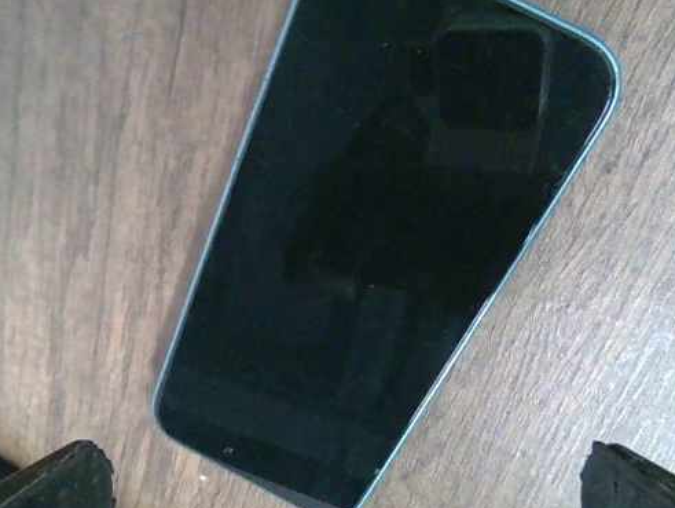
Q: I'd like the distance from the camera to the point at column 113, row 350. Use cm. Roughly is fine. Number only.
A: 17
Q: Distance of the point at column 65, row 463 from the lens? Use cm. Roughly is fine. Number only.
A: 8
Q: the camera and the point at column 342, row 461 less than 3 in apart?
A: no
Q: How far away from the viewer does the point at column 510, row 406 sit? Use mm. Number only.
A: 145
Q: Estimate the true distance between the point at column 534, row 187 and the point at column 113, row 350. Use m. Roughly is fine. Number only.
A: 0.14
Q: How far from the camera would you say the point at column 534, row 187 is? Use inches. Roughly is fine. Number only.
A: 5
